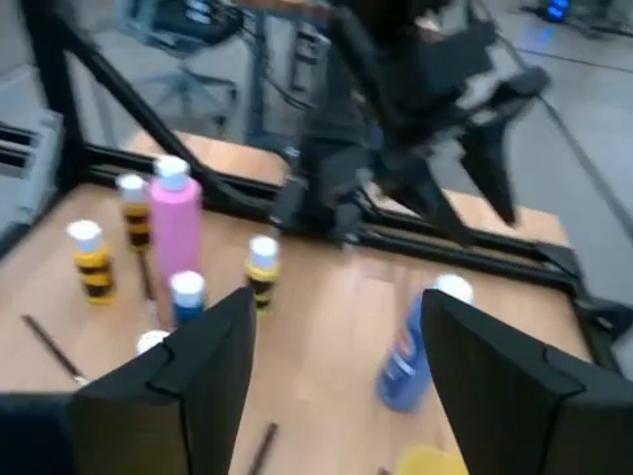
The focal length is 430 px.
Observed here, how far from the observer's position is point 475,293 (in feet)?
1.89

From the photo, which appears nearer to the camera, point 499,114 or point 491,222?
point 499,114

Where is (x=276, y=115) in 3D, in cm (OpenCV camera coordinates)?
(-21.8, -65.6, 228.9)

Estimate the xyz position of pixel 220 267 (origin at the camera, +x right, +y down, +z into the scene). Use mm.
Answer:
(-122, 37, 542)

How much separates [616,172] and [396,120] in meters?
3.10

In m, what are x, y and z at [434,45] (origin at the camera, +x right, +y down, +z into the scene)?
(0.072, -0.118, 0.264)

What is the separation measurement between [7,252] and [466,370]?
1.919 ft

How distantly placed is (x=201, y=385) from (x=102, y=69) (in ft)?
1.81

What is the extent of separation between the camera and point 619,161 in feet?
9.48

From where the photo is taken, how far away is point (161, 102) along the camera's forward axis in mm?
2564

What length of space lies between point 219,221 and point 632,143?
358.9 cm

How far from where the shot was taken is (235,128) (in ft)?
8.06

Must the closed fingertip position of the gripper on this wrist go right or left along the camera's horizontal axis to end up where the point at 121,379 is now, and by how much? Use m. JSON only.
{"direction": "left", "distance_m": 0.035}

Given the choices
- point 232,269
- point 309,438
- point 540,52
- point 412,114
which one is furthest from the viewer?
point 540,52

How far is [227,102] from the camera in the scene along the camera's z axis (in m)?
2.67

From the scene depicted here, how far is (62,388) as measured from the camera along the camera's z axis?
0.40 m

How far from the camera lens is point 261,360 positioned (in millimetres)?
452

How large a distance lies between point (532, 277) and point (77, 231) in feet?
1.87

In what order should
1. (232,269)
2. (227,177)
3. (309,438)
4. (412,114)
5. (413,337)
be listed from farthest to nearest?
(227,177), (232,269), (309,438), (413,337), (412,114)

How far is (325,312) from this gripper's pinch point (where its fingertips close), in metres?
0.41

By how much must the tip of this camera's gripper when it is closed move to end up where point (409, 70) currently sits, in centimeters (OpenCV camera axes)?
(5.5, -12.9, 17.8)

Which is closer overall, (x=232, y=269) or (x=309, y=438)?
(x=309, y=438)

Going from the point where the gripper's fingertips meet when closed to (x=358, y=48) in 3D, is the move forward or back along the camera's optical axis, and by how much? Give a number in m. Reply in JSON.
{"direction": "forward", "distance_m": 0.217}

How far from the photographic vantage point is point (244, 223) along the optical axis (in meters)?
0.61

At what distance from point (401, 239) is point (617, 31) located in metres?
6.23

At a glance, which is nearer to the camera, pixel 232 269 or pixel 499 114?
pixel 499 114

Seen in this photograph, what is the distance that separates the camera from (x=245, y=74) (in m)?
2.92
